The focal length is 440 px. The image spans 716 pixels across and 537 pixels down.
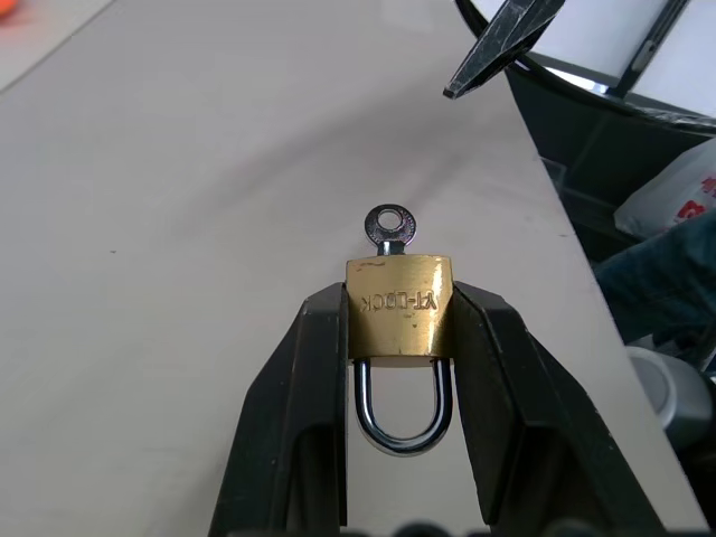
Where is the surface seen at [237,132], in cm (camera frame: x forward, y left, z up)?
(29.8, 8.3, 9.3)

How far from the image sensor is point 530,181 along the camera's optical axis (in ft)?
1.039

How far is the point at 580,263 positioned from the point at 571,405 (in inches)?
9.08

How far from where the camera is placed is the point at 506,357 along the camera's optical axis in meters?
0.067

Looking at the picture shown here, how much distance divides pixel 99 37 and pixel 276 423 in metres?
0.428

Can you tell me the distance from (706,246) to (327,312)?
73.3cm

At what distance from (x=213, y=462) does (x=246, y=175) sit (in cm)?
17.1

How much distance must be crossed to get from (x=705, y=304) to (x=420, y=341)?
0.736m

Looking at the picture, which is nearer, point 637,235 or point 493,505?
point 493,505

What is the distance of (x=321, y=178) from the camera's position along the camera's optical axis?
28.0 cm

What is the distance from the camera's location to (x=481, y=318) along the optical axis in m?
0.077

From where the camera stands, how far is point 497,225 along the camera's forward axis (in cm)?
27.9

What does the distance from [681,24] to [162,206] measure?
4.218ft

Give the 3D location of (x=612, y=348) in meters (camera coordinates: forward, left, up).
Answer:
(0.227, -0.132, -0.042)

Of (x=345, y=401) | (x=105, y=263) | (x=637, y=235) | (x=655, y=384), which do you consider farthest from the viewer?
(x=637, y=235)

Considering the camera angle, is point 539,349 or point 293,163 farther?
point 293,163

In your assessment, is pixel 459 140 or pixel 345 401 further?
pixel 459 140

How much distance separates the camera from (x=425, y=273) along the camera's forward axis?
3.48 inches

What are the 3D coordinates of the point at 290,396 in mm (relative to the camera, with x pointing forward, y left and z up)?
(63, 10, -18)

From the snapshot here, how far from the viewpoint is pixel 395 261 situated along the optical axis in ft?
0.292

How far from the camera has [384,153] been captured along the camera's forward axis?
31.1 cm

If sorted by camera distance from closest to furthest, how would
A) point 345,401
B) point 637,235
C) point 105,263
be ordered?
point 345,401 < point 105,263 < point 637,235

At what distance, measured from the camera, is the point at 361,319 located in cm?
8.9
